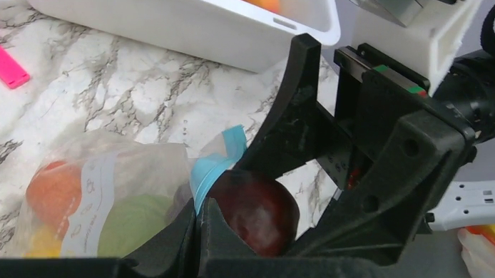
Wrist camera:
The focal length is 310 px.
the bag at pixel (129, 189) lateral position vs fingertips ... left by 4.9 cm
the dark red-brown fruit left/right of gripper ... right
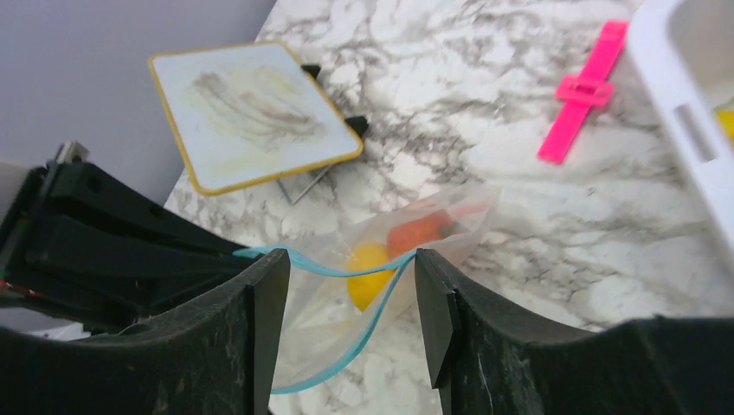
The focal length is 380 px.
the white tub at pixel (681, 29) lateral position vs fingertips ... right by 21.9 cm
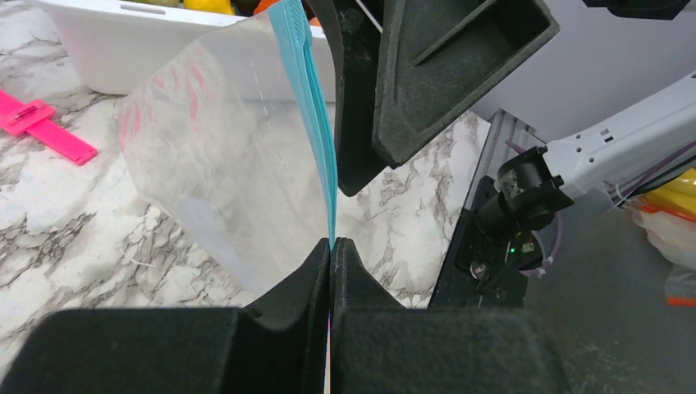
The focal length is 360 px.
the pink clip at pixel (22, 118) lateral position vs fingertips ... left by 35.1 cm
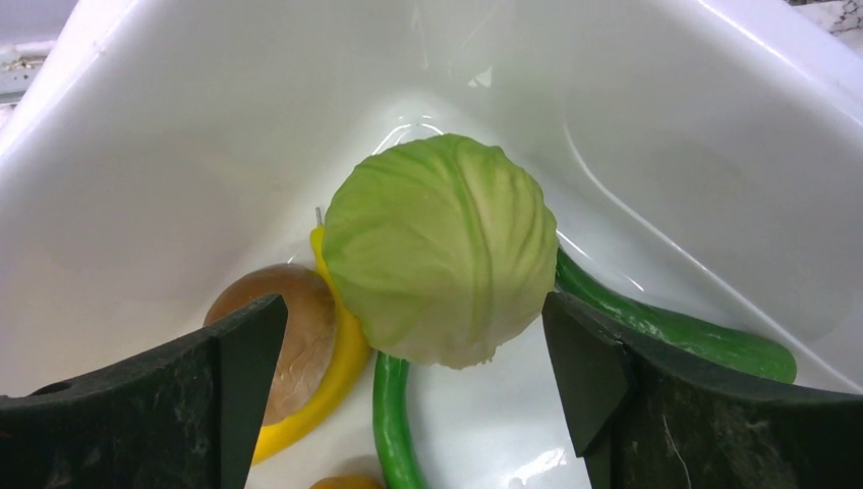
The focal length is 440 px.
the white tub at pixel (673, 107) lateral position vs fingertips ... right by 7.9 cm
